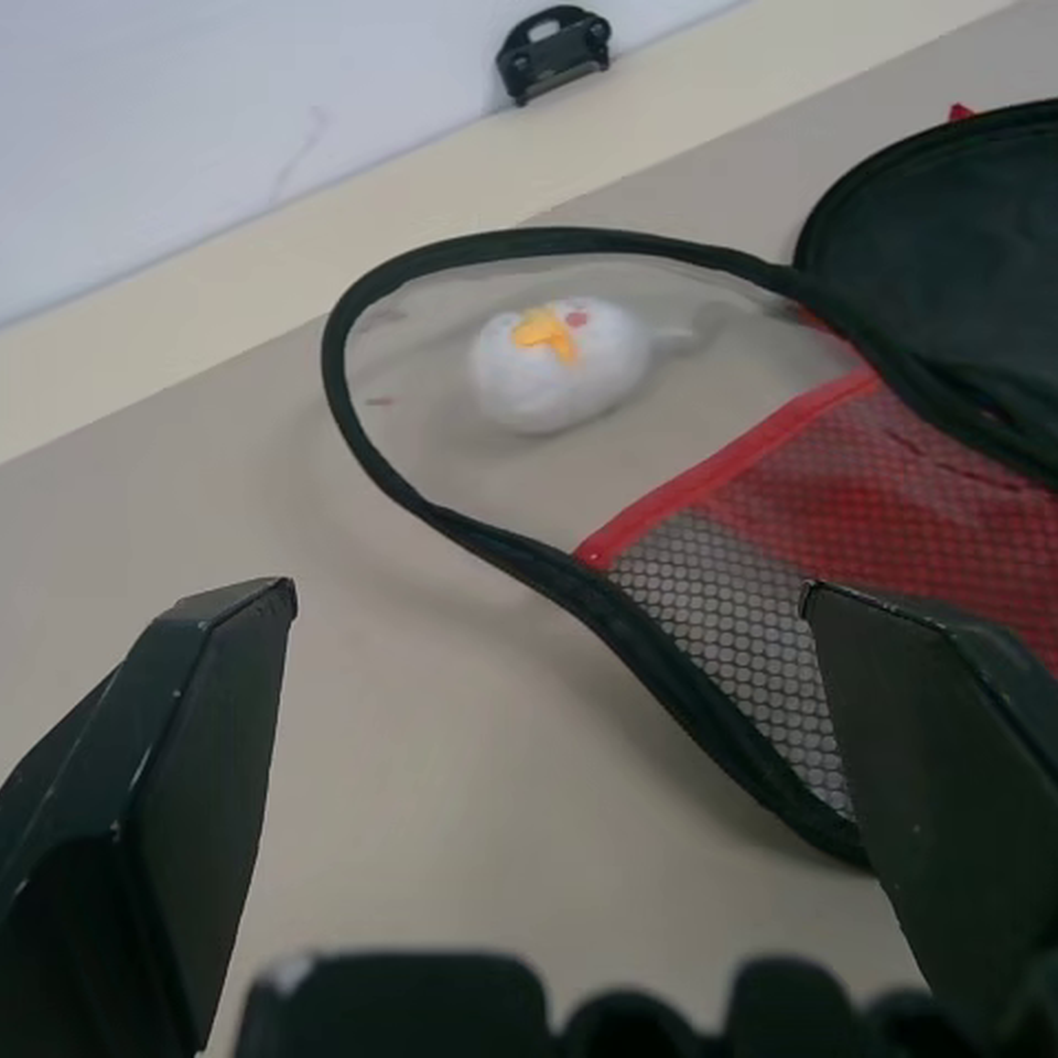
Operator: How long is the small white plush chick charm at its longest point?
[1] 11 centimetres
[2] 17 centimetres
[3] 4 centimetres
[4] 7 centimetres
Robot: [4]
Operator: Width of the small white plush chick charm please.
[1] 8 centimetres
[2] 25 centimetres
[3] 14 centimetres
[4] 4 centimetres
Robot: [4]
